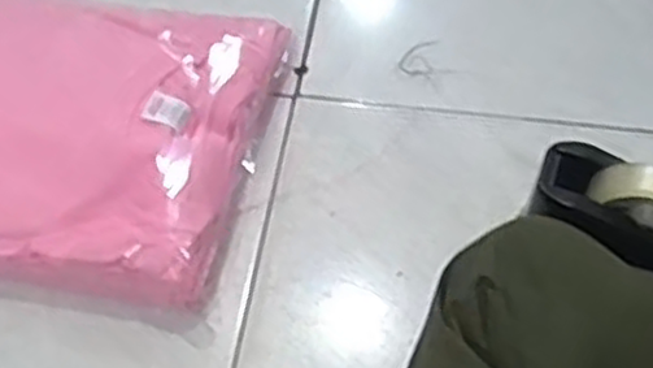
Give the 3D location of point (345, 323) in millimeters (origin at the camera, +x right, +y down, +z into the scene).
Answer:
(15, 104, 682)

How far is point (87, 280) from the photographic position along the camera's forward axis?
2.224 ft

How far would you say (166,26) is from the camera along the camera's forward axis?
792 mm

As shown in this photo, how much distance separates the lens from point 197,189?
2.279ft

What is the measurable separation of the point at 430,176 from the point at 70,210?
0.293 metres

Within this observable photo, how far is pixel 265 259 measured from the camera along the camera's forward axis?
0.708 meters

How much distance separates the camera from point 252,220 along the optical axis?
0.717 m

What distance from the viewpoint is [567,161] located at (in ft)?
2.085

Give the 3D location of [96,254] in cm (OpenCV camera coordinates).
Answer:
(-16.8, 5.1, 67.1)

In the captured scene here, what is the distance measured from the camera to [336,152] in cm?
77.5

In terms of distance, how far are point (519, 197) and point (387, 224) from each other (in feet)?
0.370

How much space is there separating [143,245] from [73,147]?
108 millimetres

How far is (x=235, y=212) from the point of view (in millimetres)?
710

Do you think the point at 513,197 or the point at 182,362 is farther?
the point at 513,197

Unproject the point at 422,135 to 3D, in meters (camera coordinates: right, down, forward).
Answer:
(0.085, -0.043, 0.787)

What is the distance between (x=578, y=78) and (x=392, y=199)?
226 mm

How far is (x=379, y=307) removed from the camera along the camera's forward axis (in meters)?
0.688

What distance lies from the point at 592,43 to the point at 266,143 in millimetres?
333

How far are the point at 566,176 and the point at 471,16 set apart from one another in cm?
28.9
